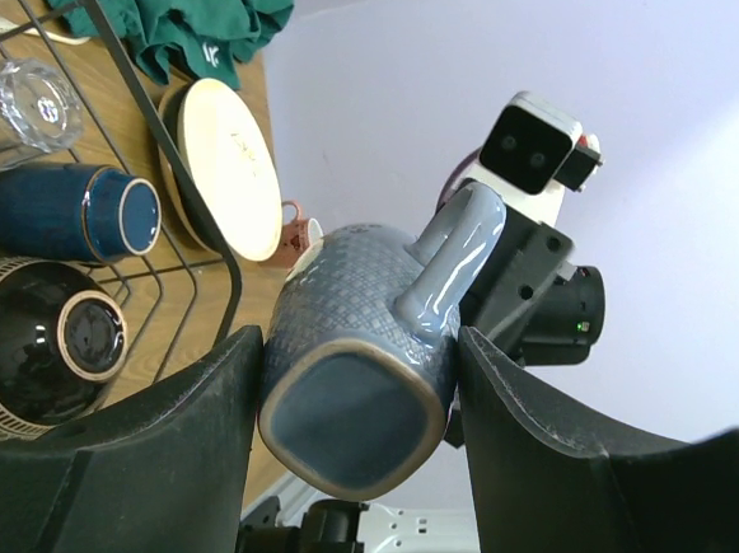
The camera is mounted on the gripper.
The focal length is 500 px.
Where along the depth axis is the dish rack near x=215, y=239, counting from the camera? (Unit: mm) 399 millimetres
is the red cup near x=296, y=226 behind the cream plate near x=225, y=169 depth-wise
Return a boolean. True
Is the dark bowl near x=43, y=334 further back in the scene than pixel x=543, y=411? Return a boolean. True
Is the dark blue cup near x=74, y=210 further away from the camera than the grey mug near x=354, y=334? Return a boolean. True
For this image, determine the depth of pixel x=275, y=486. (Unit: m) 0.670 metres
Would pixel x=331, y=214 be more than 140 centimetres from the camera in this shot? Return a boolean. False
